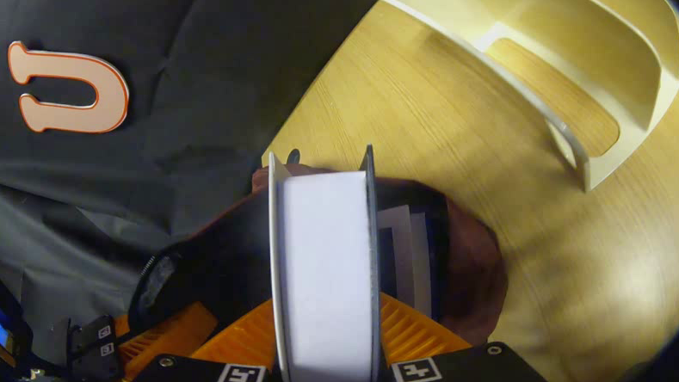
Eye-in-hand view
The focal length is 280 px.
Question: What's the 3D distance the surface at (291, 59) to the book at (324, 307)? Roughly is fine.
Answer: 50 centimeters.

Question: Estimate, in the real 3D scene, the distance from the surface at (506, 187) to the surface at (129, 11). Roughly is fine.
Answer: 56 centimeters.

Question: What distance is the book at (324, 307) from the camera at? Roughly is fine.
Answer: 10 centimeters.

